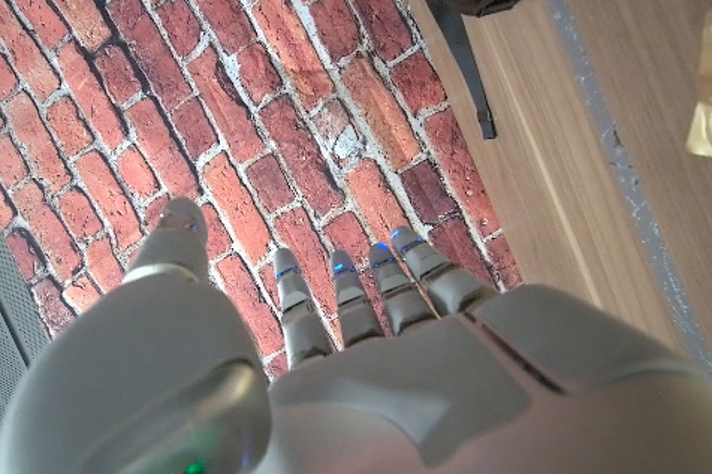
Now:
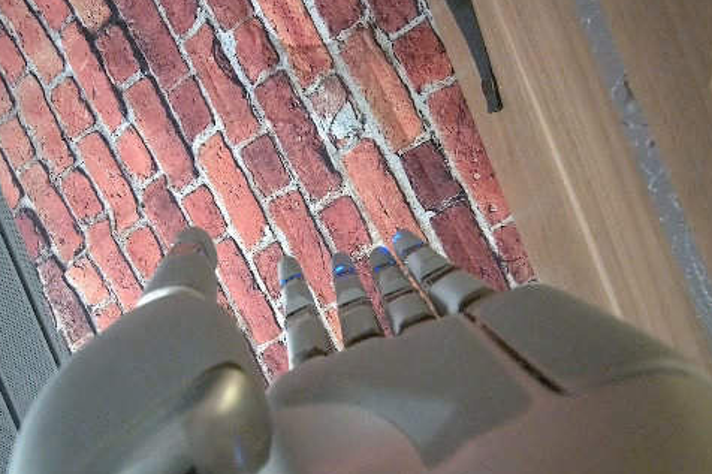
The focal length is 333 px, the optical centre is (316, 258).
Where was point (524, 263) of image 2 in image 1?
[513, 271]
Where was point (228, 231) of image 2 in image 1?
[233, 246]
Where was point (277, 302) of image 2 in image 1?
[281, 312]
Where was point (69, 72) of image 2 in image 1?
[66, 91]
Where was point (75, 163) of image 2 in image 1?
[73, 182]
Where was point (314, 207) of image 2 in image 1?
[319, 222]
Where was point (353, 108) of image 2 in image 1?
[355, 130]
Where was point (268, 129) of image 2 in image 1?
[273, 149]
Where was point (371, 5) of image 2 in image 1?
[369, 35]
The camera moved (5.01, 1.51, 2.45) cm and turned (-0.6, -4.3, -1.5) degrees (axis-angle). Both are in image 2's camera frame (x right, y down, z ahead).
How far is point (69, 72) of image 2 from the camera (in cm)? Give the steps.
In image 1: (66, 91)
Lens distortion: small, but non-square pixels can throw off triangulation
Estimated depth ≈ 59.2 cm
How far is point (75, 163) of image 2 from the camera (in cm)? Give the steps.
In image 1: (73, 182)
Lens distortion: small, but non-square pixels can throw off triangulation
Estimated depth ≈ 61.1 cm
